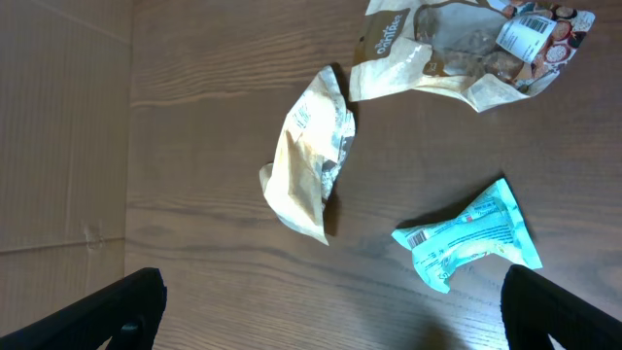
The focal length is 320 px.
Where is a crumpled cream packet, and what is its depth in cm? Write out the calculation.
Location: (311, 157)
Opposite edges: (278, 142), (344, 159)
Size in pixels = sqrt((344 - 278)^2 + (159 - 142)^2) = 68 px
True size: about 8.7 cm
Depth = focal length * true size / size in pixels = 320 * 8.7 / 68 = 40.9 cm
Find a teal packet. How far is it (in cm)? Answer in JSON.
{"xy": [466, 238], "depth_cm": 30.2}
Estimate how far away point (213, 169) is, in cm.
51.2
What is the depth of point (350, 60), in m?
0.409
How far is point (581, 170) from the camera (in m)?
0.298
